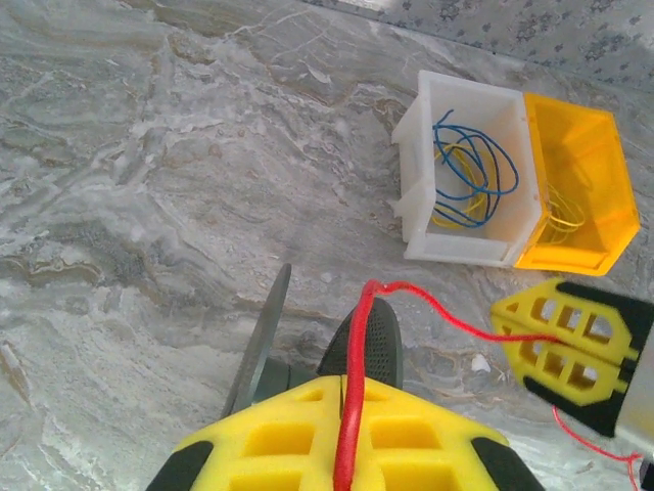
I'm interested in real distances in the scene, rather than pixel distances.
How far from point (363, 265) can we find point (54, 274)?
0.273 m

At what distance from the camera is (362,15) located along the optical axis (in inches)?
20.47

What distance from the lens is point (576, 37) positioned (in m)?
0.543

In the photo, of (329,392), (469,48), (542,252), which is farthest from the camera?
(469,48)

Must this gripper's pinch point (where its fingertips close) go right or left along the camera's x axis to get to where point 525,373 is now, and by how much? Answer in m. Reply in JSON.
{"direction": "right", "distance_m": 0.087}

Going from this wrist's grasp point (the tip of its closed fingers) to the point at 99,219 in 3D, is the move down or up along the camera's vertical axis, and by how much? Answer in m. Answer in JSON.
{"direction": "up", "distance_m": 0.059}

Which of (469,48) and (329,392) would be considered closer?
(329,392)

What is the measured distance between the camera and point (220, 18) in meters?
0.449

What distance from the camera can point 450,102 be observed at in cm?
41.4

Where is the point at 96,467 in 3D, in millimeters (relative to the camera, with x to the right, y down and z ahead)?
(-179, 168, 301)

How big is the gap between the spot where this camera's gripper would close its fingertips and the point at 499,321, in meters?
0.135

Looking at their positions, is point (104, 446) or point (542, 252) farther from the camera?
point (542, 252)

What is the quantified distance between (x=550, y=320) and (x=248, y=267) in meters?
0.264

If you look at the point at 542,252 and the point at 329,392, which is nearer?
the point at 329,392

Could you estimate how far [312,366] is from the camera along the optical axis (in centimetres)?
36.3

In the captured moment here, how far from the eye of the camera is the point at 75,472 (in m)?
0.297

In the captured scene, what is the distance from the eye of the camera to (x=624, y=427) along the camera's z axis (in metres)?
0.147

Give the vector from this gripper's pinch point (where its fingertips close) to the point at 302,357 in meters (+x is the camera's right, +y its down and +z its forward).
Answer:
(-0.028, 0.066, 0.271)

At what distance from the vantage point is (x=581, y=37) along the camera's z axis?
543 mm

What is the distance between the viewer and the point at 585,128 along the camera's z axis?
463mm

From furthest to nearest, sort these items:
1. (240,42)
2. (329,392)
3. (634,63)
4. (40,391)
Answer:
(634,63), (240,42), (40,391), (329,392)

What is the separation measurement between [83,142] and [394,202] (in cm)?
31.1

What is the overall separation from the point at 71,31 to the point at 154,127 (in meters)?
0.133

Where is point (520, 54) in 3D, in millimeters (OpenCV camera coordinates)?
(273, -277, 574)

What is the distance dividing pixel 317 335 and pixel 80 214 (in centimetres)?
23.7

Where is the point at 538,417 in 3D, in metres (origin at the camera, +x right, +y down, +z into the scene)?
(0.210, 0.175, 0.404)

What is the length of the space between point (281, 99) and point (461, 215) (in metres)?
0.229
